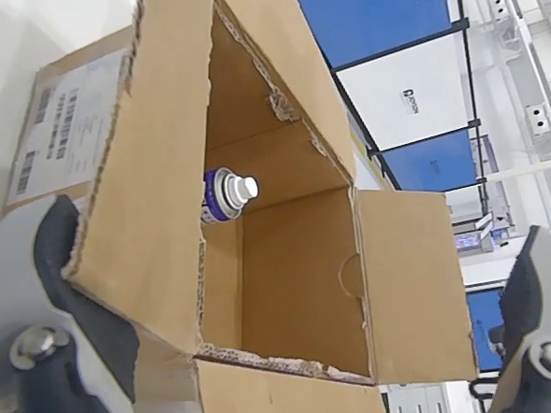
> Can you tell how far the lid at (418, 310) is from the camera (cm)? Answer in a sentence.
The camera is separated from the lid at (418, 310) by 50.1 cm.
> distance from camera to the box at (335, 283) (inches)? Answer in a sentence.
The box at (335, 283) sits 20.5 in from the camera.
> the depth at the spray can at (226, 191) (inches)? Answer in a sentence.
The depth of the spray can at (226, 191) is 14.8 in.
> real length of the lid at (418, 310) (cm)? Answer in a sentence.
Measured along its longest side, the lid at (418, 310) is about 22.1 cm.
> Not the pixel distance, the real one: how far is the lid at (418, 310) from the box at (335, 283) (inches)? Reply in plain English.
Straight-line distance, the lid at (418, 310) to the box at (335, 283): 3.9 in.
